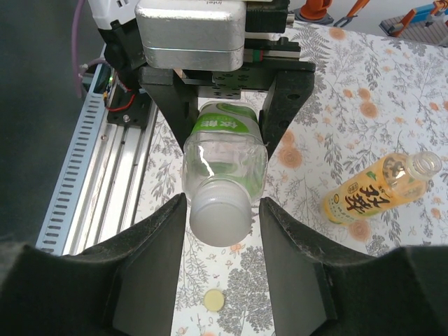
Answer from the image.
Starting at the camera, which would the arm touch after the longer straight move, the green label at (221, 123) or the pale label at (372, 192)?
The pale label.
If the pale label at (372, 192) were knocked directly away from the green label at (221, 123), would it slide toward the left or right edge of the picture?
Right.
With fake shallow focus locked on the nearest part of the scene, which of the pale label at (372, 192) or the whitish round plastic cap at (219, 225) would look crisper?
The whitish round plastic cap.
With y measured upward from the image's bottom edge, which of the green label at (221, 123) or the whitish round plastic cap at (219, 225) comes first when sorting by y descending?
The green label.
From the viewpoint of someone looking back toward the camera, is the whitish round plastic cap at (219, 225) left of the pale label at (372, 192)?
No.
